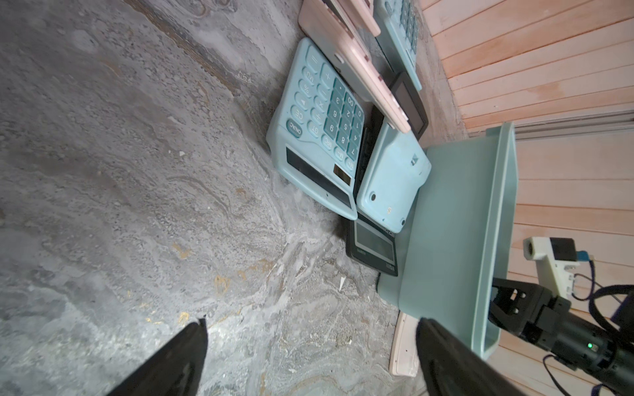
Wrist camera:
Operator: need to line up on the blue calculator at column 313, row 135, how much each way
Answer in centimetres. Tell me briefly.
Robot: Just 0.2 centimeters to the right and 4.6 centimeters up.
Operator: Distance of the blue calculator at column 313, row 135 from the lens in centimetres? Tell me briefly.
Robot: Close to 21.1 centimeters.
